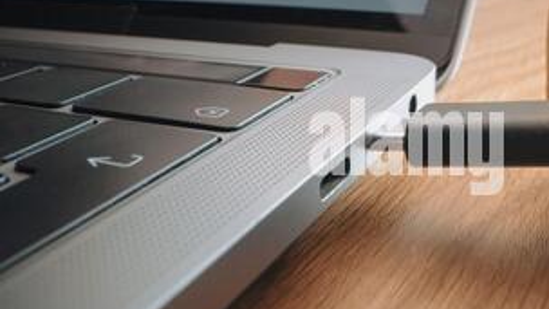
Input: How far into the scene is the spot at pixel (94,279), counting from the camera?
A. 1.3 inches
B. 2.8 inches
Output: B.
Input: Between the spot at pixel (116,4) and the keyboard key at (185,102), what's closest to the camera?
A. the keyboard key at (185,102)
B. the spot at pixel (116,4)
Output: A.
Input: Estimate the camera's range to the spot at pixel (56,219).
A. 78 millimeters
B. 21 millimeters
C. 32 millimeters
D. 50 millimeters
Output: A.
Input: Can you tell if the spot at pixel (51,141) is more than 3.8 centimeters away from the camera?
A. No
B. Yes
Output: B.
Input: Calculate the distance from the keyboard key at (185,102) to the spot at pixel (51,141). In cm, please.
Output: 1.5 centimeters
